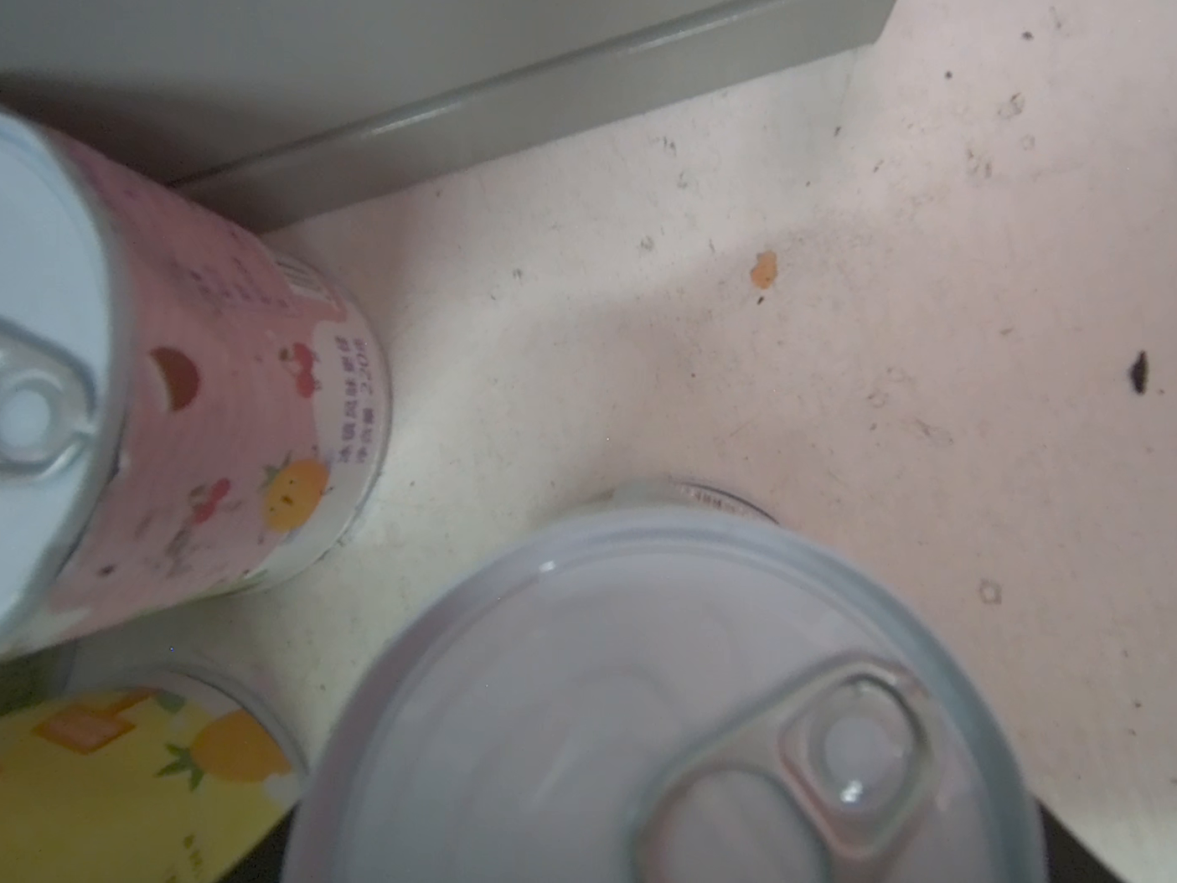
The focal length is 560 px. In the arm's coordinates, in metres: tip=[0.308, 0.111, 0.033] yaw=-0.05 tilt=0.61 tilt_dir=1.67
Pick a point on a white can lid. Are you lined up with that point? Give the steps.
White can lid: pixel (2, 313)
Where the gripper would land, going straight down: (647, 709)
Offset right in the picture ≈ -0.078 m
Offset up in the picture ≈ 0.056 m
Picture right, in the arm's axes = (cos(yaw), sin(yaw)) = (cos(-0.05), sin(-0.05)) = (0.999, -0.050)
Picture up, in the arm's axes = (-sin(yaw), cos(yaw)) = (0.050, 0.999)
Move = offset right × picture right + offset up × picture up = -0.078 × (0.999, -0.050) + 0.056 × (0.050, 0.999) = (-0.075, 0.060) m
New position = tip + move = (0.308, 0.111) + (-0.075, 0.060) = (0.233, 0.171) m
Distance to move = √((-0.075)² + 0.060²) = 0.096 m
Lined up (within 0.02 m)? 0.096 ≥ 0.02, so no
